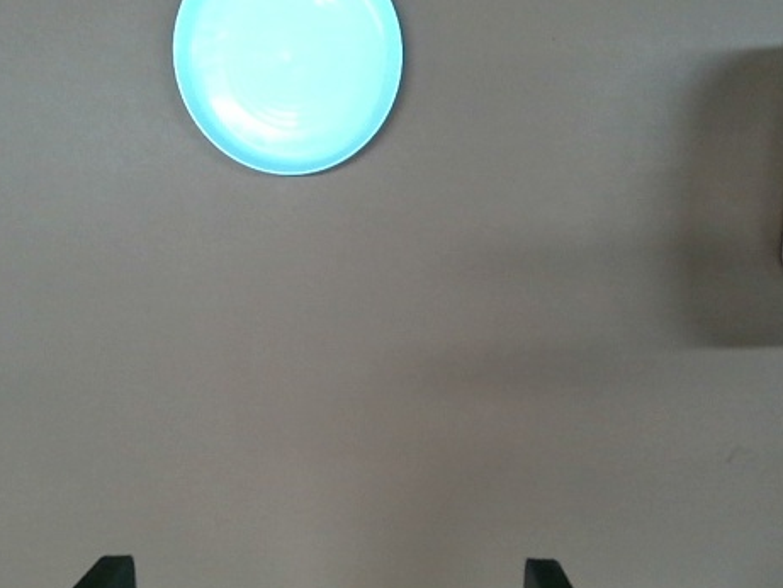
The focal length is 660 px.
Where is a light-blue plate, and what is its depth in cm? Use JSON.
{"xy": [287, 41], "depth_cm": 54.1}
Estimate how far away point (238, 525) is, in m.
0.655
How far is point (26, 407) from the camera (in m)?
0.625
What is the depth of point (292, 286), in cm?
59.5
